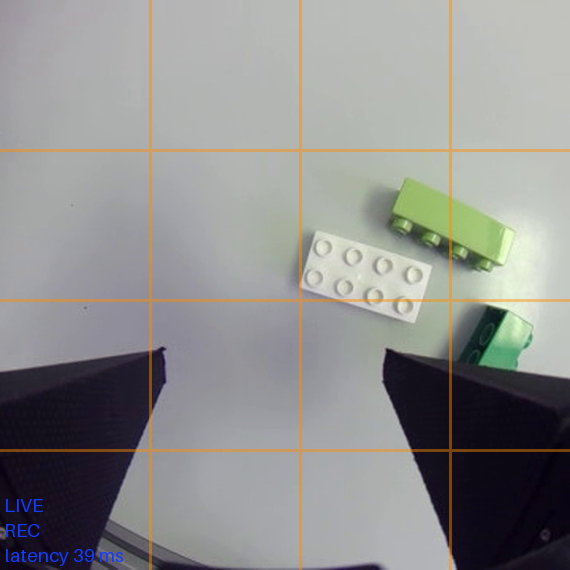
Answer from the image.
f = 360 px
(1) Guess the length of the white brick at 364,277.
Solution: about 2.5 inches
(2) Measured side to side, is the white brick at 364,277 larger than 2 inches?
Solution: no
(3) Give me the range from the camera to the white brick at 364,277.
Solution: about 7.0 inches
